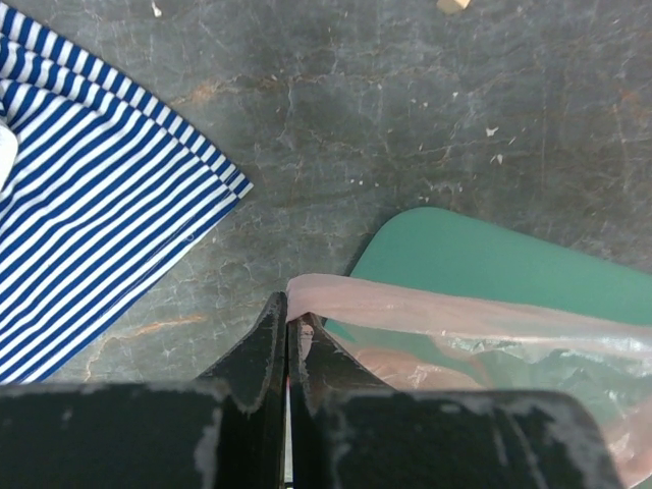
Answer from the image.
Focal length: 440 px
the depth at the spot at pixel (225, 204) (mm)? Around 315 millimetres
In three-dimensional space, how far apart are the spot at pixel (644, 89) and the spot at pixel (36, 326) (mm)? Around 533 millimetres
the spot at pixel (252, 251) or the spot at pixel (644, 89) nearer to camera The spot at pixel (252, 251)
